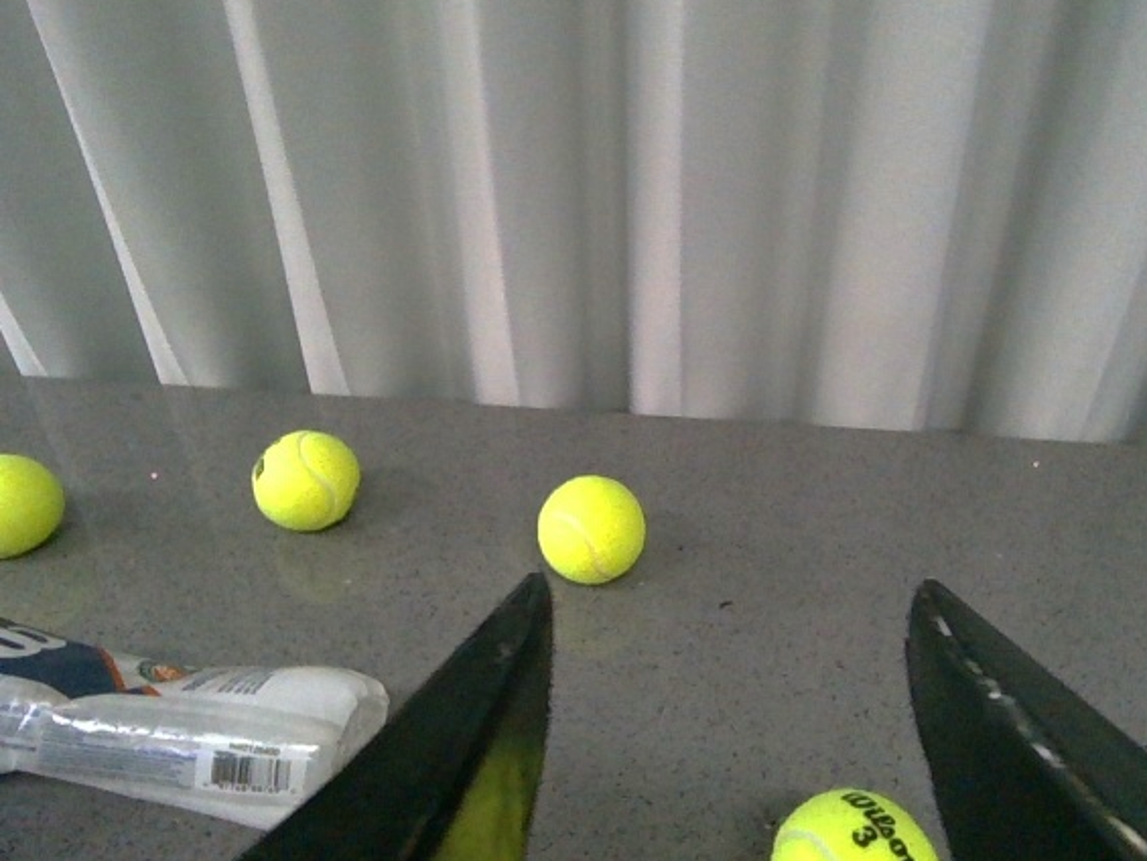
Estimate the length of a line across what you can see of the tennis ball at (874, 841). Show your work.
True size ≈ 6.0 cm
Edges: (776, 841), (928, 841)
Size in pixels = 928 - 776 = 152 px
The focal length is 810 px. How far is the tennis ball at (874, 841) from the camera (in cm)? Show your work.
Depth = focal length · true size / size in pixels = 810 · 6.0 / 152 = 32.0 cm
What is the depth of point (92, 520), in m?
0.580
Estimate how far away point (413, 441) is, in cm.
67.7
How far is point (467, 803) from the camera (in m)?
0.073
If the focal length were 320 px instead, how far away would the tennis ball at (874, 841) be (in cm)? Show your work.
Depth = focal length · true size / size in pixels = 320 · 6.0 / 152 = 12.6 cm
